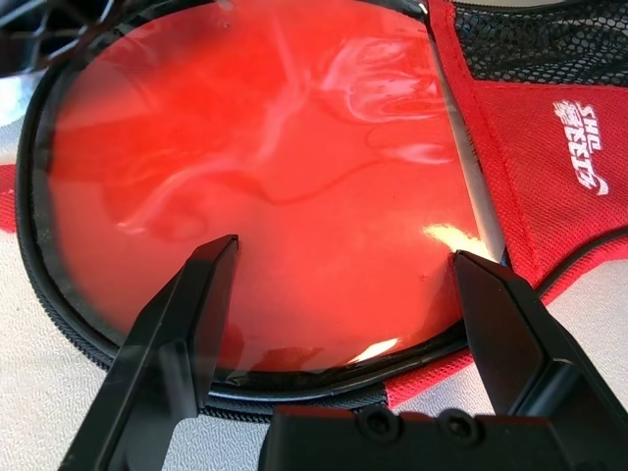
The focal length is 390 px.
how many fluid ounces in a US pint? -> 16 US fluid ounces
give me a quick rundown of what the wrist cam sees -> A red and black zippered case with a big rounded clear window lies on a light fabric-like surface, with something red showing through. The right side of the case has a black mesh section and a white printed logo. Two black gripper jaws reach in from the bottom, and part of a dark lattice-like object shows at the top left.
The ping-pong paddle at (x=266, y=186) nearer to the lens than the surface at (x=372, y=364)? -> No.
Depth of the surface at (x=340, y=396) from the viewer (meters)? Digits only. -> 0.113
Judging from the image, how far is the ping-pong paddle at (x=266, y=186) from the surface at (x=378, y=264) (meters)? Digits only. -> 0.049
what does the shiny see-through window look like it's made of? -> Clear flexible plastic
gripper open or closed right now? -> The gripper is open, with a wide gap between its two jaws.
Find the distance between the surface at (x=219, y=206) and the camera. (in meters) Digits only. -> 0.138
